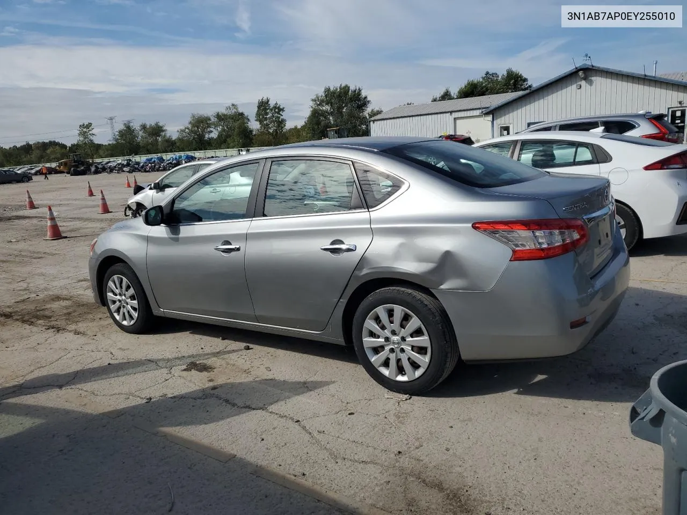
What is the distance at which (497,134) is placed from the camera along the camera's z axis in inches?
1417

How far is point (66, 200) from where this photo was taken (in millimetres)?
25297

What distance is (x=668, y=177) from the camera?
21.6ft

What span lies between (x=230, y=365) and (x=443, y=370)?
1.87 m

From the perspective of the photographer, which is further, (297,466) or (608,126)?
(608,126)

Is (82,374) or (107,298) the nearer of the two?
(82,374)

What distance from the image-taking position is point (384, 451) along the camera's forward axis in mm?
3314

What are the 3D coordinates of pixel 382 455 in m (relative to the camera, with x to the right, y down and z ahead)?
(0.22, 1.11, 3.27)

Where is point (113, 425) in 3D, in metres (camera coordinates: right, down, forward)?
(-1.51, 1.10, 3.86)

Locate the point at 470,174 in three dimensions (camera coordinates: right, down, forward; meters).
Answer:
(0.87, -0.57, 4.00)

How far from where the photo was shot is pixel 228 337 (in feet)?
17.8

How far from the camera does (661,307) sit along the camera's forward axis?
5.26 m

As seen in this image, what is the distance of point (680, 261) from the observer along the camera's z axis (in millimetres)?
6844

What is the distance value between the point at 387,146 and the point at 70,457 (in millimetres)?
2911

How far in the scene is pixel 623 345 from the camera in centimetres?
450

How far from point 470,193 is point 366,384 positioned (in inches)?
61.0

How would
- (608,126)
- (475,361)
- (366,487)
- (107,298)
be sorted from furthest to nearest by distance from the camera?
(608,126) > (107,298) > (475,361) > (366,487)

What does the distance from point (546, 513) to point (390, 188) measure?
213 cm

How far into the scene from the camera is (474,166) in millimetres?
4223

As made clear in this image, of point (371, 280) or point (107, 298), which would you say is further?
point (107, 298)

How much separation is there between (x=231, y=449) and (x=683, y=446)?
8.00ft

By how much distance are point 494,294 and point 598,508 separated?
124 centimetres

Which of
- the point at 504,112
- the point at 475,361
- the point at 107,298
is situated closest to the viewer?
the point at 475,361
